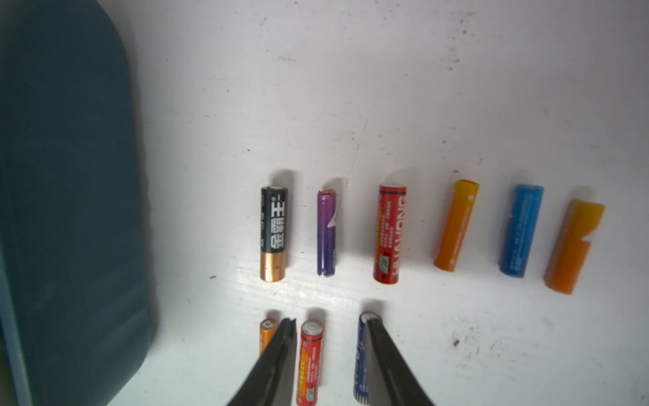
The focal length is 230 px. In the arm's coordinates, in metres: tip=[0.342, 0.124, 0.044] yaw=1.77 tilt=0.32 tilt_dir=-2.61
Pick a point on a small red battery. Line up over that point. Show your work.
Small red battery: at (310, 359)
Going straight down, the gripper lands at: (332, 285)
Error right in the picture ≈ -0.010 m
Error up in the picture ≈ -0.037 m
Picture right, in the arm's axes = (cos(yaw), sin(yaw)) = (cos(1.77), sin(1.77)) = (-0.198, 0.980)
Picture up, in the arm's axes = (-sin(yaw), cos(yaw)) = (-0.980, -0.198)
Move = error right · picture right + error up · picture up = -0.010 · (-0.198, 0.980) + (-0.037) · (-0.980, -0.198) = (0.038, -0.002) m
New position = tip + move = (0.342, 0.124) + (0.038, -0.002) = (0.380, 0.122) m
Length of the move = √(0.038² + (-0.002)²) = 0.038 m
Lined up already (within 0.02 m)? 0.038 ≥ 0.02, so no
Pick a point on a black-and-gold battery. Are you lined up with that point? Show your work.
Black-and-gold battery: at (274, 233)
Going straight down, the gripper lands at: (332, 285)
Error right in the picture ≈ -0.028 m
Error up in the picture ≈ 0.031 m
Picture right, in the arm's axes = (cos(yaw), sin(yaw)) = (cos(1.77), sin(1.77)) = (-0.198, 0.980)
Picture up, in the arm's axes = (-sin(yaw), cos(yaw)) = (-0.980, -0.198)
Move = error right · picture right + error up · picture up = -0.028 · (-0.198, 0.980) + 0.031 · (-0.980, -0.198) = (-0.025, -0.034) m
New position = tip + move = (0.342, 0.124) + (-0.025, -0.034) = (0.317, 0.090) m
Length of the move = √((-0.025)² + (-0.034)²) = 0.042 m
Lined up (within 0.02 m)? 0.042 ≥ 0.02, so no
